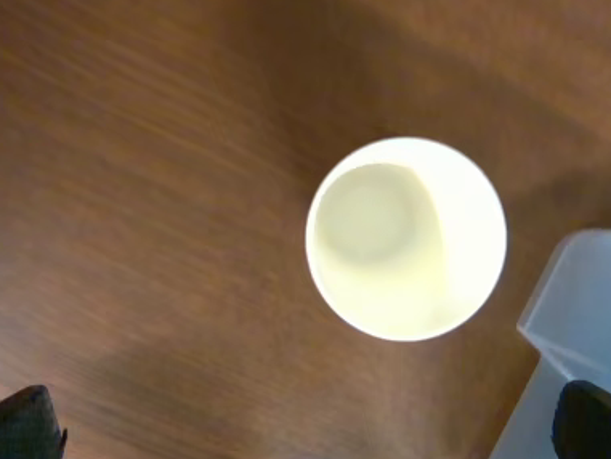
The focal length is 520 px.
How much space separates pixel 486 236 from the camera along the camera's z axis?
21.1cm

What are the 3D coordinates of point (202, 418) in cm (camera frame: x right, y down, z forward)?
(-5.7, 10.4, 28.9)

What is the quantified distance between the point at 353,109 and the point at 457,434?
0.630 feet

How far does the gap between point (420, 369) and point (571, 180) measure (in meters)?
0.133

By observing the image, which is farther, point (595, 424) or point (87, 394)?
point (87, 394)

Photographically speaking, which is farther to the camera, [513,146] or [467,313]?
[513,146]

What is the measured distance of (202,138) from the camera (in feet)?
0.886

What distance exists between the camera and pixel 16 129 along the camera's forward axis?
26.5cm

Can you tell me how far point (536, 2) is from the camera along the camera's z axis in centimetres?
26.9

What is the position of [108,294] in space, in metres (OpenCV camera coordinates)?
(-0.104, 0.034, 0.277)

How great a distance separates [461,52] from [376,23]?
4.7 cm

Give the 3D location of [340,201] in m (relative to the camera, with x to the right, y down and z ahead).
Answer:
(0.019, -0.015, 0.276)

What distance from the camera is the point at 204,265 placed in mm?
278

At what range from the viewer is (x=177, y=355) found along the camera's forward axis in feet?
0.930

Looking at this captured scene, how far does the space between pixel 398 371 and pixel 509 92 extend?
0.163 meters

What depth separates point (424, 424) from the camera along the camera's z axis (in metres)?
0.296

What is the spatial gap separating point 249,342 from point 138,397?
0.068m

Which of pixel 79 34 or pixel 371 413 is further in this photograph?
pixel 371 413

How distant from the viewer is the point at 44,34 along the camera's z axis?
10.23 inches

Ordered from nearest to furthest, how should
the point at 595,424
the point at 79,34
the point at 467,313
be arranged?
the point at 595,424 < the point at 467,313 < the point at 79,34

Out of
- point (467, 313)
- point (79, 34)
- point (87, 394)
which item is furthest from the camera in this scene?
point (87, 394)

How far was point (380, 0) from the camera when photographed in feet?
0.870

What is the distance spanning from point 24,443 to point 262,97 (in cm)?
21.2
